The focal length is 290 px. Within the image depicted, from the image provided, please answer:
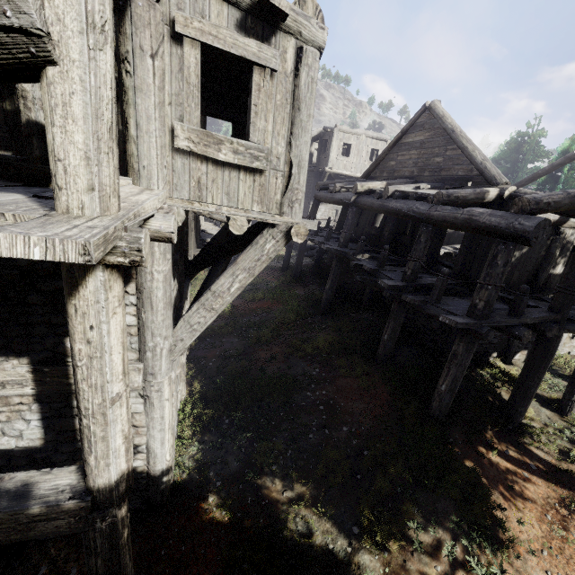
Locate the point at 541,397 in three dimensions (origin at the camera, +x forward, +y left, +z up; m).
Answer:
(8.99, -7.94, -3.44)

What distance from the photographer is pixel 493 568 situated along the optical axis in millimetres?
4574

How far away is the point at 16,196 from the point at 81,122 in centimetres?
132

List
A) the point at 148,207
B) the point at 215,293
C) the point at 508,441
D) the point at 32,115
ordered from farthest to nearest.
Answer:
the point at 508,441, the point at 32,115, the point at 215,293, the point at 148,207

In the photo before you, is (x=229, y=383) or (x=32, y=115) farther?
(x=229, y=383)

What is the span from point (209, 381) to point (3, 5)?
29.7 ft

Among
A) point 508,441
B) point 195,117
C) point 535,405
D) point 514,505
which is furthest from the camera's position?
point 535,405

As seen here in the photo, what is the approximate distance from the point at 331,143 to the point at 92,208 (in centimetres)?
2223

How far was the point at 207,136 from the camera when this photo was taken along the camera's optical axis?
13.3ft

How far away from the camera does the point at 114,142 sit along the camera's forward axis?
2.12 metres

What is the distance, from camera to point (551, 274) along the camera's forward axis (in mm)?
9586

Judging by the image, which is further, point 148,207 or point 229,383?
point 229,383

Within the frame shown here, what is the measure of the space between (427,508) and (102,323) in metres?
6.36

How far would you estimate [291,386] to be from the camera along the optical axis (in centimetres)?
835

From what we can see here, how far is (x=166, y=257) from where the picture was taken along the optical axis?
14.7ft

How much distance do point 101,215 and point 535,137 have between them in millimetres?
39501

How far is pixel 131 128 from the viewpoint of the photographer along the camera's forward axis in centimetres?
371

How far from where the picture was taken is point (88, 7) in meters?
1.75

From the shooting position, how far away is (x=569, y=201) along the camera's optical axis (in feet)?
20.2

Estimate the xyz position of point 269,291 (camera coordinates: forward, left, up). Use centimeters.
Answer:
(1566, 95, -22)

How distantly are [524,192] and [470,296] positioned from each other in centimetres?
317

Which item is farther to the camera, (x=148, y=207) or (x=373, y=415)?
(x=373, y=415)

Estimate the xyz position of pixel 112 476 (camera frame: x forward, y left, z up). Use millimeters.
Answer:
(2857, 1737, -1880)
